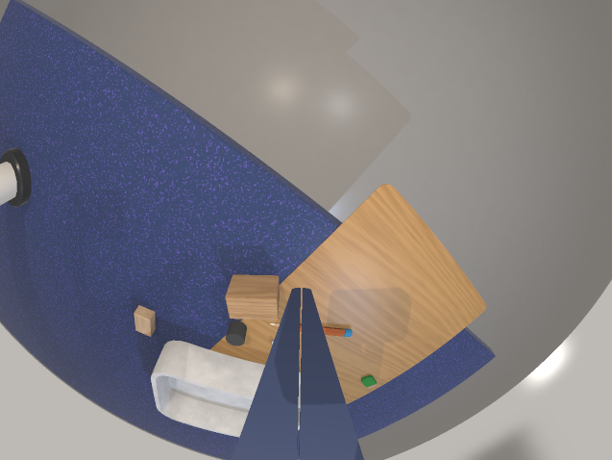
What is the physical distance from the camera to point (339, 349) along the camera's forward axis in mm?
335

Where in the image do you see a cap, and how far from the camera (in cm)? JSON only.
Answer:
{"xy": [236, 333], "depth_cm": 28.3}

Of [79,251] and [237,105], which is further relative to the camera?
[237,105]

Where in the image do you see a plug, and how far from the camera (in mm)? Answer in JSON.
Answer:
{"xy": [369, 381], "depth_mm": 370}

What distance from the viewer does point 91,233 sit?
24.3cm

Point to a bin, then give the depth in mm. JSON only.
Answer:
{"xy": [208, 375], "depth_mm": 289}

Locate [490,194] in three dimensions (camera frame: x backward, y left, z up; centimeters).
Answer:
(-111.1, -100.7, 19.1)

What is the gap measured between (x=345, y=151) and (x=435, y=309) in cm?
82.5

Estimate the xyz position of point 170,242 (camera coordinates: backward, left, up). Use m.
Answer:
(-0.253, 0.151, -0.013)

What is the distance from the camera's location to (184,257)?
0.859 feet

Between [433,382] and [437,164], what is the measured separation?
0.95 m

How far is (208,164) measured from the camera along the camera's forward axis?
221mm

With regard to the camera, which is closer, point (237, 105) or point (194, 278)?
point (194, 278)

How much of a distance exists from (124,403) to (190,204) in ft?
2.23

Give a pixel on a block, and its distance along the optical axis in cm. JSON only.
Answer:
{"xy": [144, 320], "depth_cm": 27.9}

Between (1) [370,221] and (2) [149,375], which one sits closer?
(1) [370,221]

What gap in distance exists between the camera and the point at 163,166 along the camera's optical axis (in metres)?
0.22

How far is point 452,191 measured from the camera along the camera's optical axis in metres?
1.10

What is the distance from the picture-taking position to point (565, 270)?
56.78 inches

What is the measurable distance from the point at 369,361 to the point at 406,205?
25.6 cm

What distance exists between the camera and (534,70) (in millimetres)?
795
